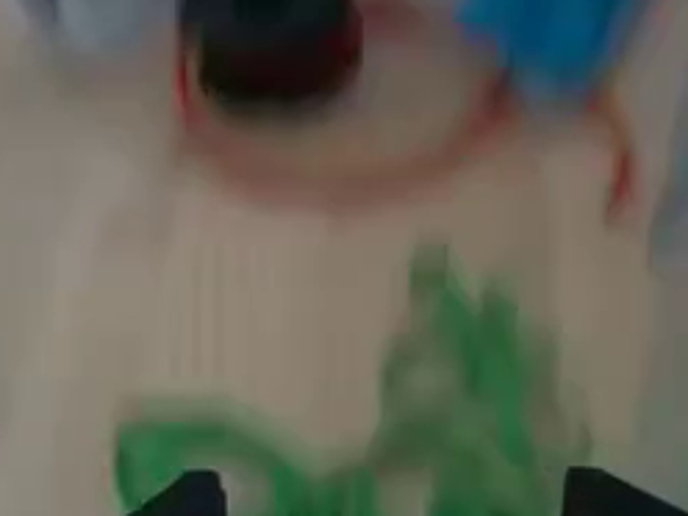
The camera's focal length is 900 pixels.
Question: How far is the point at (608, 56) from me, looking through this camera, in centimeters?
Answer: 33.9

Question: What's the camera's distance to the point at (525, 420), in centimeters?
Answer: 25.1

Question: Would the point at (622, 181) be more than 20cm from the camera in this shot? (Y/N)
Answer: Y

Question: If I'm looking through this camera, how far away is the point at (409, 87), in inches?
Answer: 13.6

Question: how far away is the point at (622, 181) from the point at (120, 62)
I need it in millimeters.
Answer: 212

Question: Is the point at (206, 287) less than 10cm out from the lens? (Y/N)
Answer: N

